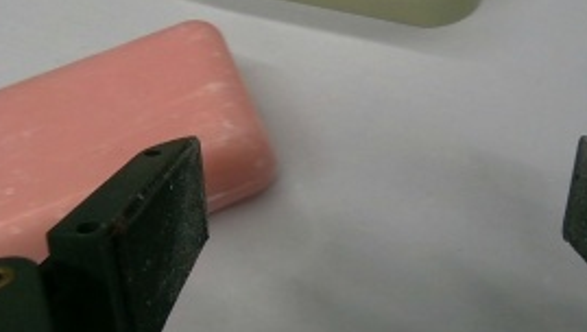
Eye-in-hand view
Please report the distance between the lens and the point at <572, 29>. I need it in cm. Roughly 15.0 centimetres from the viewpoint.
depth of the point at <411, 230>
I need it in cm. I'd say 12.7 centimetres.
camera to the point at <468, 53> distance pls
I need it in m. It's about 0.153 metres away.
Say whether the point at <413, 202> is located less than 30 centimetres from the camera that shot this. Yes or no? yes
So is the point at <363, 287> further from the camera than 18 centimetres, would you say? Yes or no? no
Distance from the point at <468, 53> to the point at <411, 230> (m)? Roughly 0.067 metres.
